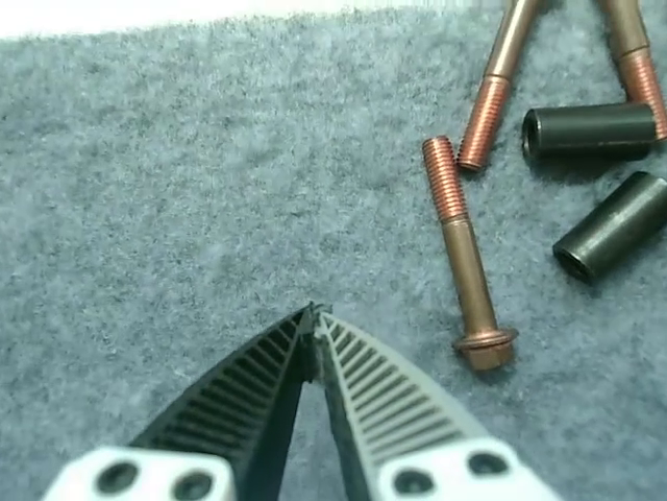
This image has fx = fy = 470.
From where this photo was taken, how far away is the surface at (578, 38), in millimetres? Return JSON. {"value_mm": 157}
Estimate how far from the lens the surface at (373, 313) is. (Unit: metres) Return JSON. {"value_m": 0.16}
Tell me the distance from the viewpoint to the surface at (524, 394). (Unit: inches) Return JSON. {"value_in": 6}
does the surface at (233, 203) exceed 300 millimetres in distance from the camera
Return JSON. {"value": false}
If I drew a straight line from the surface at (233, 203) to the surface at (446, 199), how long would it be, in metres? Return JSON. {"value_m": 0.07}
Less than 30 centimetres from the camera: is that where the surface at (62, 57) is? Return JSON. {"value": true}
